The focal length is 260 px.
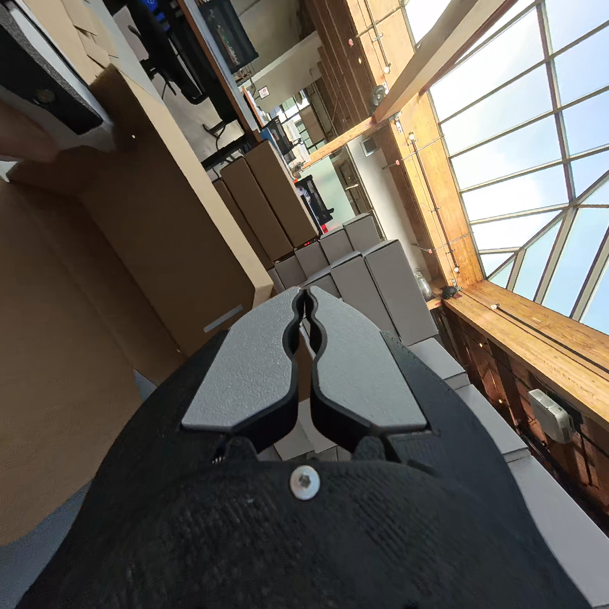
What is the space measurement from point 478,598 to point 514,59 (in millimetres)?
6839

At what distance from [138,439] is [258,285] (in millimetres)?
121

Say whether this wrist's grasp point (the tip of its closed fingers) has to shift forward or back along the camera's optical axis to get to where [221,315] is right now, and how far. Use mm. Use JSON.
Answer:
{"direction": "forward", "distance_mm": 50}

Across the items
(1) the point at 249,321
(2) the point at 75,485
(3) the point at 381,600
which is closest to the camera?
(3) the point at 381,600

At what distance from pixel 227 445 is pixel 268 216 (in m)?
0.369

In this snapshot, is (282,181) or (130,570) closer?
(130,570)

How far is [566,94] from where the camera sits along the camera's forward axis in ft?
13.195

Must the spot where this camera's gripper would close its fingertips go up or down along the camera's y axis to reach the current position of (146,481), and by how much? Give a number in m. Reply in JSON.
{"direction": "down", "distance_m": 0.045}

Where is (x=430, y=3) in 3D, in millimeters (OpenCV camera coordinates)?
(2296, -5476, 4641)

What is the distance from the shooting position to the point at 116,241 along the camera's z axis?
20.4 centimetres

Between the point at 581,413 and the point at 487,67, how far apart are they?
19.338 feet

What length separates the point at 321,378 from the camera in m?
0.076

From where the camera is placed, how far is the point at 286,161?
188.59 inches

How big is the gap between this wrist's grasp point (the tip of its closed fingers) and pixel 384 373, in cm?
7.6

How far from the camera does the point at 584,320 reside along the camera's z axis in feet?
14.903

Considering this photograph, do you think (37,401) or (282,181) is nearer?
(37,401)

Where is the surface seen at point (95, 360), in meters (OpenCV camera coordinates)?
(-0.147, 0.040, 0.179)

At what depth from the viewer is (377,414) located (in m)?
0.067

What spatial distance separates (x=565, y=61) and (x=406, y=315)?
6.330 meters

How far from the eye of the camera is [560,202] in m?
4.791

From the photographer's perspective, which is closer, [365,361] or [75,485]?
[365,361]

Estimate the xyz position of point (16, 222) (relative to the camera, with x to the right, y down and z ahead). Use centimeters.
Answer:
(-19.0, -5.4, 16.8)

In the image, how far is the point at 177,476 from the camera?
54mm

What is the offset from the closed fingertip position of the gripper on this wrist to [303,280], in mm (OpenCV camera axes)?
(-3, -43, 392)

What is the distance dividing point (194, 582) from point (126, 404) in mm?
188

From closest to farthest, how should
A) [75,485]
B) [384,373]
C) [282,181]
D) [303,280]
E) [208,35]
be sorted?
[384,373] < [75,485] < [282,181] < [303,280] < [208,35]

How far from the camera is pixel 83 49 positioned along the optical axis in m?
0.342
